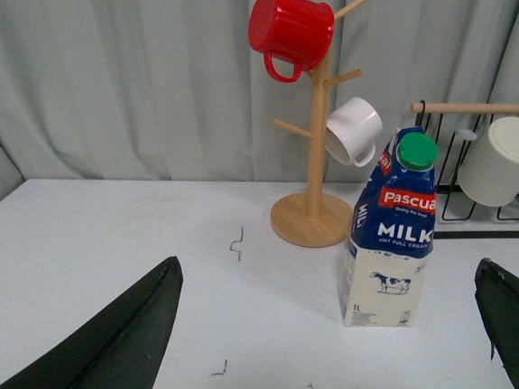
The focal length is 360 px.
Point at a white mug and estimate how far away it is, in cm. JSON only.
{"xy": [354, 125], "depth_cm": 46.9}
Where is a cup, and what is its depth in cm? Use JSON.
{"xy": [504, 159], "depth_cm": 42.1}
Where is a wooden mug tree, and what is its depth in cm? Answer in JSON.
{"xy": [310, 219], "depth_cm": 52.7}
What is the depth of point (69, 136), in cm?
57.6
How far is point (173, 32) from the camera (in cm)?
46.9
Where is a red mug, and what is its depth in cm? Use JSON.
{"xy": [291, 28], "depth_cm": 35.5}
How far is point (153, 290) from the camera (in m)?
0.083
